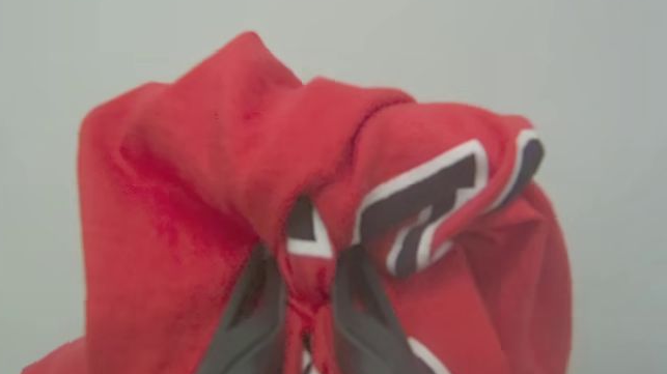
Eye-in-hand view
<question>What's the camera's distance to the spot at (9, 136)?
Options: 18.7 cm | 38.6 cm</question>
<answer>38.6 cm</answer>
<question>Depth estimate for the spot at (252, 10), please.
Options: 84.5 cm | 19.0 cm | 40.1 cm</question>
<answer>40.1 cm</answer>
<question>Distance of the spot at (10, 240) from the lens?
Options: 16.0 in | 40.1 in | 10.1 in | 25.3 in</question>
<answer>16.0 in</answer>
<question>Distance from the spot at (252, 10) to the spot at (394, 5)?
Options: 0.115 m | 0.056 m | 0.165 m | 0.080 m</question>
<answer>0.115 m</answer>
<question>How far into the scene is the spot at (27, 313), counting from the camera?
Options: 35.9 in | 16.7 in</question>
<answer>16.7 in</answer>
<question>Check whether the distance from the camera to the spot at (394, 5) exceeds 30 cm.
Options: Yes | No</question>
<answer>Yes</answer>
